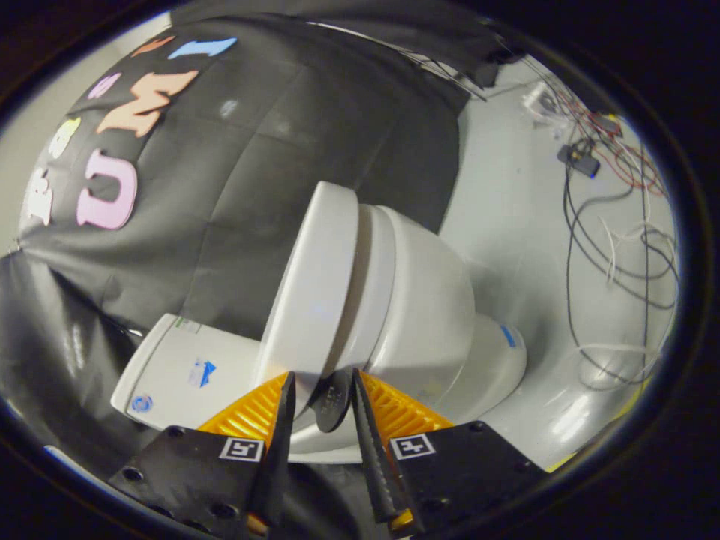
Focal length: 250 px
- how far away is the black cloth wall seen at [231, 187] from the spot at pixel [253, 305]
Give it in centimeters. No need to be exact. Answer in JSON.
- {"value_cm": 42}
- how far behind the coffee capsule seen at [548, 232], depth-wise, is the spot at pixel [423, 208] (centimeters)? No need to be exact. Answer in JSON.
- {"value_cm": null}
- distance camera the pale floor seen at [516, 225]
Give it in centimeters. No need to be exact. Answer in JSON.
- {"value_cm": 50}
